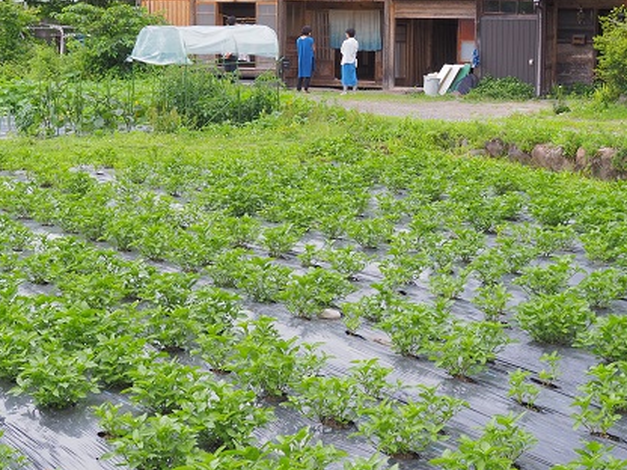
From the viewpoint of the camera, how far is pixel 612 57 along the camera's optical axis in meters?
20.9

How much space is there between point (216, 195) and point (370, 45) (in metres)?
19.2

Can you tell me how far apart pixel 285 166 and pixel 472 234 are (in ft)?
15.4

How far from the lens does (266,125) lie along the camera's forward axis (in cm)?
1995

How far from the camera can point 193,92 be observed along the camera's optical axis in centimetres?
2062

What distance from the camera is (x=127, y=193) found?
13.2 meters

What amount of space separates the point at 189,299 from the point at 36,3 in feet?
103

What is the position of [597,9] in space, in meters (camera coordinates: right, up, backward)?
(5.94, 4.72, -25.33)

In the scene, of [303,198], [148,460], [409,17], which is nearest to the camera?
[148,460]

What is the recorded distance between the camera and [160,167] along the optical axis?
588 inches

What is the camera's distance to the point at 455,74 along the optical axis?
27090 millimetres

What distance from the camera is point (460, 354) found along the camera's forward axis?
7.27 metres

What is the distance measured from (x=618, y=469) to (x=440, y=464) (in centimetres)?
90

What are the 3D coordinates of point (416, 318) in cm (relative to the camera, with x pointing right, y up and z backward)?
(66, -53, -772)

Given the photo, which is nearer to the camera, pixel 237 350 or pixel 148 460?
pixel 148 460

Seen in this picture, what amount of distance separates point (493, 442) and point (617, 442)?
90 cm

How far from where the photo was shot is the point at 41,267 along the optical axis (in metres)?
9.53

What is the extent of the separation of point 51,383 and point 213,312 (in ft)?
4.94

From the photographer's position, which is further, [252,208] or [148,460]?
[252,208]

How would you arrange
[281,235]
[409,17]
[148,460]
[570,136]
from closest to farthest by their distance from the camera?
[148,460] → [281,235] → [570,136] → [409,17]

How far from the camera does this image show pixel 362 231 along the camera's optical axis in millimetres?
10884

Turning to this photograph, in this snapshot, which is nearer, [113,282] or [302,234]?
[113,282]

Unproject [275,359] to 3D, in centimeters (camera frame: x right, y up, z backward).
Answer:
(-22, -71, -688)
